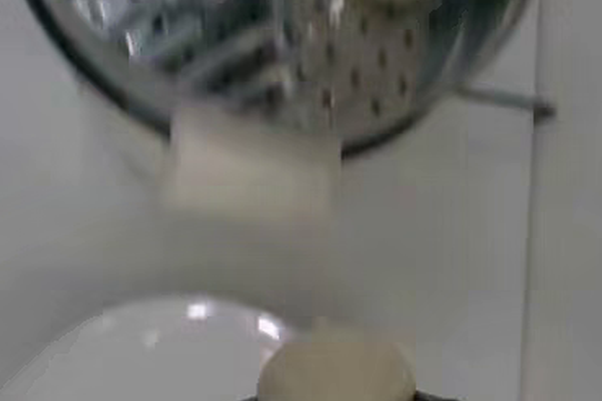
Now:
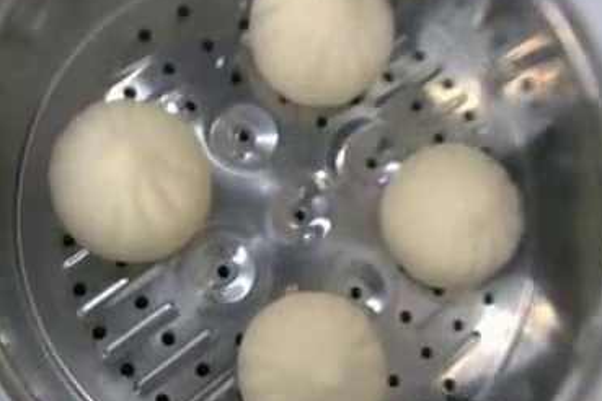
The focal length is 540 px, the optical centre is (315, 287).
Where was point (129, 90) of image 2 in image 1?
out of view
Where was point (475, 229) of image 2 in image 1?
out of view
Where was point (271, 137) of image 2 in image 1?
out of view
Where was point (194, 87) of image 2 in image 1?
out of view
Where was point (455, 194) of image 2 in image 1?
out of view
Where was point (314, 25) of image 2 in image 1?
out of view
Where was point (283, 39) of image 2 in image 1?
out of view
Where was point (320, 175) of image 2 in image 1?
out of view
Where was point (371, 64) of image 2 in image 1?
out of view
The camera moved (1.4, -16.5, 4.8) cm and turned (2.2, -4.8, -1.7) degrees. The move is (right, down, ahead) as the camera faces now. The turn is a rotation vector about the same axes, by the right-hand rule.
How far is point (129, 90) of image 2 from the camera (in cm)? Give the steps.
Match in image 1: out of view, so can't triangulate
Depth: about 27.7 cm
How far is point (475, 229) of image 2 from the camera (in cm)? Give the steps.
Match in image 1: out of view, so can't triangulate
Depth: about 25.2 cm
